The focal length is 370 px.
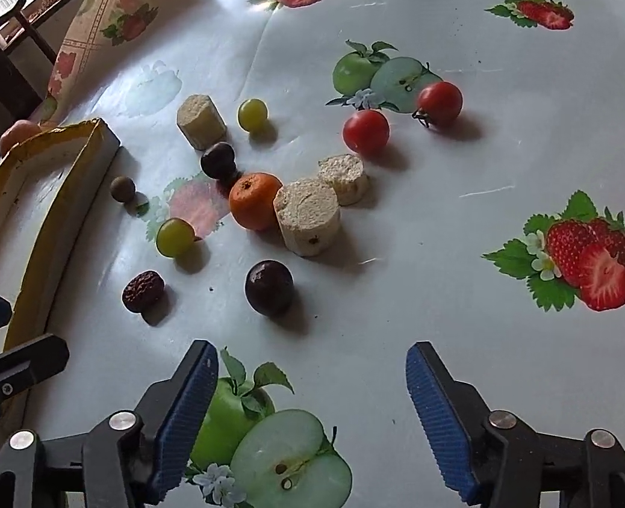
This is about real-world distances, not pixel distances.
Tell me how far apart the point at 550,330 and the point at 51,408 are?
0.311 meters

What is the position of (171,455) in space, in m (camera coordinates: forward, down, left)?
(0.070, 0.045, 0.031)

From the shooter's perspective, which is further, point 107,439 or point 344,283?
point 344,283

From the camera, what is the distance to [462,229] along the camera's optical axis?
7.48 inches

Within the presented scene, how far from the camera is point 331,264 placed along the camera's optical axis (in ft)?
0.663

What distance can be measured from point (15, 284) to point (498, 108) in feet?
1.459

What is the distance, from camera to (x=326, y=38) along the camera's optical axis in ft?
0.966

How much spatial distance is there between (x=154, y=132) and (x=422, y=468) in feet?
1.120

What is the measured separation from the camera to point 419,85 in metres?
0.252

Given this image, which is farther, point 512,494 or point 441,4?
point 441,4

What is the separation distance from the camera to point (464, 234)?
0.188 m

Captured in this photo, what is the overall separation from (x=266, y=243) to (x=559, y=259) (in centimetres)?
16.8

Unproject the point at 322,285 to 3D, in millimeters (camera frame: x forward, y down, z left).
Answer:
(197, 17, -5)

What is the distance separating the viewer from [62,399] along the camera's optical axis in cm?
20.0

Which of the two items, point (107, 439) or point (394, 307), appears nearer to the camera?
point (107, 439)

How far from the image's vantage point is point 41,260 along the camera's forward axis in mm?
233

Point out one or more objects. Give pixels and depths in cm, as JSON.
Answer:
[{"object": "mandarin", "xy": [255, 200], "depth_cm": 20.9}, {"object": "plum", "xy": [268, 288], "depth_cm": 18.4}, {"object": "red date", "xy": [143, 290], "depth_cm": 21.1}]

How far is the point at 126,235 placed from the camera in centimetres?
26.2
